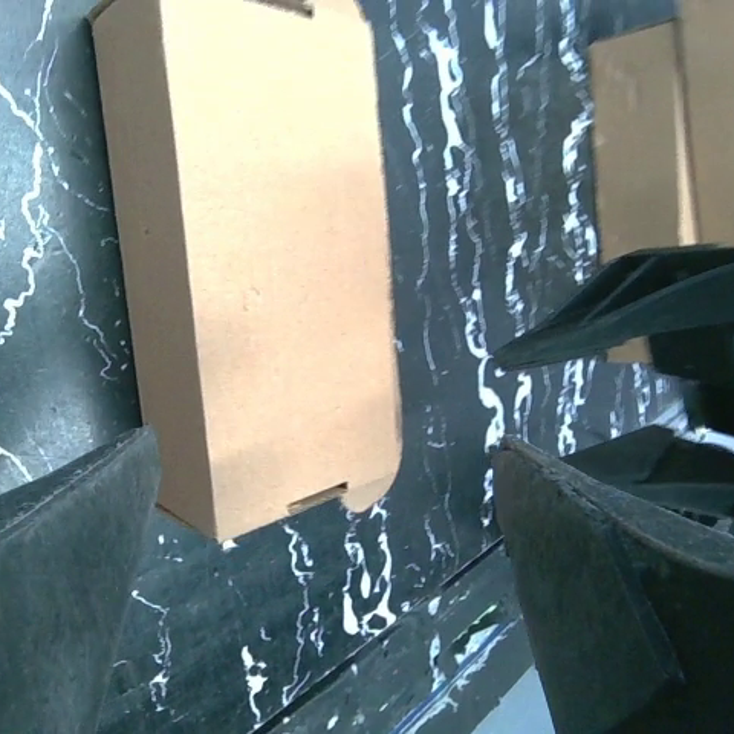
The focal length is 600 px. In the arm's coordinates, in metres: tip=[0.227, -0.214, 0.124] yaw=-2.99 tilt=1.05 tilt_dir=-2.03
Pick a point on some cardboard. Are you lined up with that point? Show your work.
Cardboard: at (243, 144)
Spot straight below the gripper: (181, 416)
Gap right in the picture ≈ 0.018 m
Gap up in the picture ≈ 0.089 m
Picture right, in the arm's axes = (cos(yaw), sin(yaw)) = (cos(-2.99), sin(-2.99)) = (-0.989, -0.151)
Picture up, in the arm's axes = (-sin(yaw), cos(yaw)) = (0.151, -0.989)
Move = gap right × picture right + gap up × picture up = 0.018 × (-0.989, -0.151) + 0.089 × (0.151, -0.989) = (-0.004, -0.091) m
New position = tip + move = (0.227, -0.214) + (-0.004, -0.091) = (0.223, -0.305) m
Distance to move = √((-0.004)² + (-0.091)²) = 0.091 m
Lined up (within 0.02 m)? 0.091 ≥ 0.02, so no
